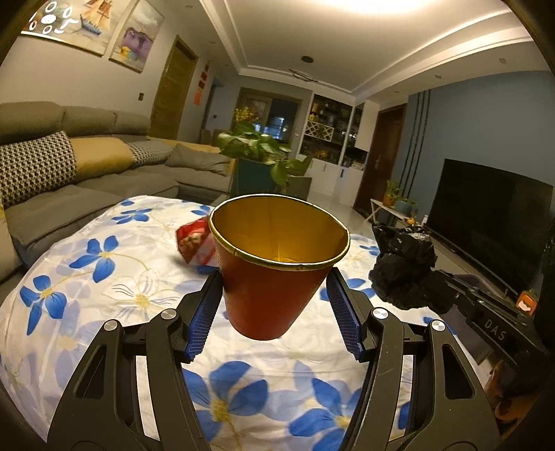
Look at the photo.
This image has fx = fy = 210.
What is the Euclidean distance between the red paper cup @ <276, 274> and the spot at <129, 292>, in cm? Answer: 21.4
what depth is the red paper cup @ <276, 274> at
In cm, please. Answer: 8.9
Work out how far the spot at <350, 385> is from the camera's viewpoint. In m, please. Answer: 0.164
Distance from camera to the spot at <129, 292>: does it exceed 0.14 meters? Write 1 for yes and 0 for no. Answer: 1
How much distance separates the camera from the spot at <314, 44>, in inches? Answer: 95.9
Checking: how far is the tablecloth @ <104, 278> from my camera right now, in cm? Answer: 19.5
